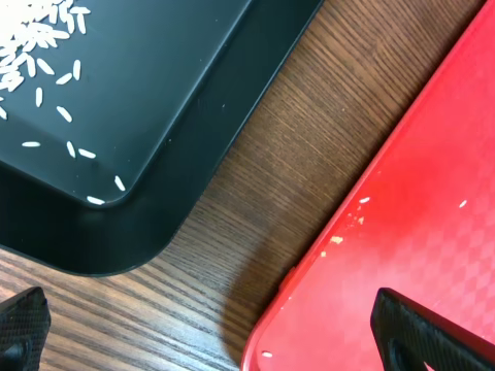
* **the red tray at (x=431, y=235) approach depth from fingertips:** 10.1 centimeters
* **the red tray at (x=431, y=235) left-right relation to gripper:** right
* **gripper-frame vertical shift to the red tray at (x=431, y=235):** down by 4.6 centimeters
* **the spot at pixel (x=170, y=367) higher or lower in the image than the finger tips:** lower
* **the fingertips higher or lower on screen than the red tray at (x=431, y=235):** lower
